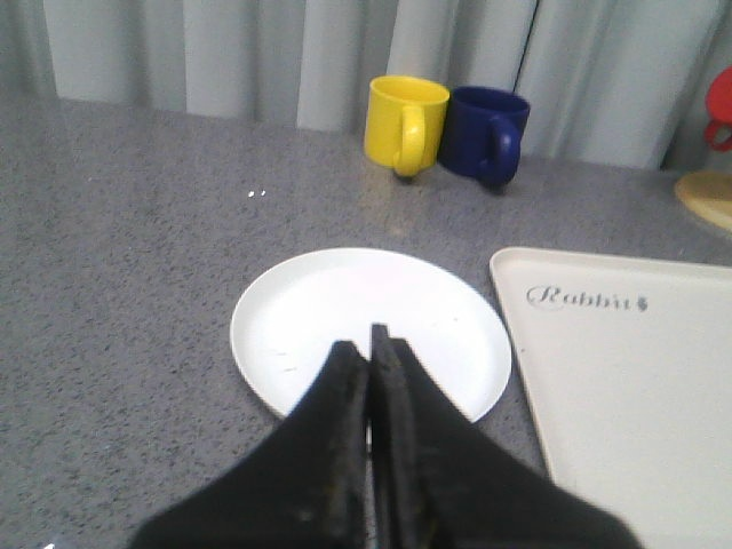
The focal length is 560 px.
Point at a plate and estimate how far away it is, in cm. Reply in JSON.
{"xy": [318, 297], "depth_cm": 42.1}
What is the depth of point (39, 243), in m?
0.442
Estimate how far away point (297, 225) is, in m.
0.505
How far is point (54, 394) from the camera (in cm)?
32.8
